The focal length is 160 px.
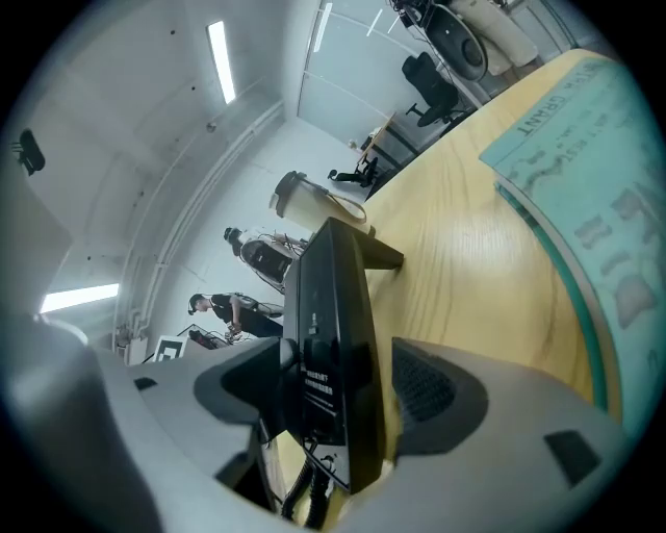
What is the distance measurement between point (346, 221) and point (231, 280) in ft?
9.839

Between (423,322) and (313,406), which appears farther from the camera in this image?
(423,322)

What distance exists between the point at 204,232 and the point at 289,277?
3326 mm

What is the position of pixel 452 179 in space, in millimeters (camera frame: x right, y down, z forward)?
(152, -106, 156)

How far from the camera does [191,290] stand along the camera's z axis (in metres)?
2.390

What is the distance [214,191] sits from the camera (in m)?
2.442

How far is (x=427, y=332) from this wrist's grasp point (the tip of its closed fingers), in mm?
84

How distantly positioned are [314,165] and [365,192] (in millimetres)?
1203

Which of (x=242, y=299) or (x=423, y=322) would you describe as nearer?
(x=423, y=322)

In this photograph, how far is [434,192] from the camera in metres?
0.182

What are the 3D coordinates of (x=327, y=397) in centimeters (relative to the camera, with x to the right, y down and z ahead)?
(-0.2, 7.3, 7.1)

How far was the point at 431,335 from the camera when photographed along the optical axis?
10.5 cm

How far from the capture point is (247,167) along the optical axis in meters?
2.588

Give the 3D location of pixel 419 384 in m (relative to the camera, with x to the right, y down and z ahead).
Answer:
(0.039, 0.053, 0.054)

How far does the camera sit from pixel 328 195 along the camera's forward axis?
0.247 m

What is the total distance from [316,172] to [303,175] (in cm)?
316.1

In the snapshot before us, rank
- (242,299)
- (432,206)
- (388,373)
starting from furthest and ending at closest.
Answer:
(242,299) > (432,206) > (388,373)

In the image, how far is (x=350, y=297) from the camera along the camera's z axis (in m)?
0.092

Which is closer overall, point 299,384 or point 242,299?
point 299,384

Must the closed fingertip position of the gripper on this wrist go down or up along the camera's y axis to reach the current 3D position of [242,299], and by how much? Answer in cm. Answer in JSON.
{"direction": "down", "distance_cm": 39.9}

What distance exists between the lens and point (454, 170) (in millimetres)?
157

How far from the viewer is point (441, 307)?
10.9 centimetres

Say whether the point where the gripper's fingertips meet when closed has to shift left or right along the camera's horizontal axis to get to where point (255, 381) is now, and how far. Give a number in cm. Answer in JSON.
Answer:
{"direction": "left", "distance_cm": 2.9}

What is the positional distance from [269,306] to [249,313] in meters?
0.280

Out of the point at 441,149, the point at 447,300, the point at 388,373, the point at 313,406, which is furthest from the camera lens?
the point at 441,149

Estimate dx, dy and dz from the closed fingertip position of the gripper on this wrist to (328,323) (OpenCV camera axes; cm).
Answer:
(0.5, -1.9, -1.9)

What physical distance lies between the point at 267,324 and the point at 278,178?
8.463 feet
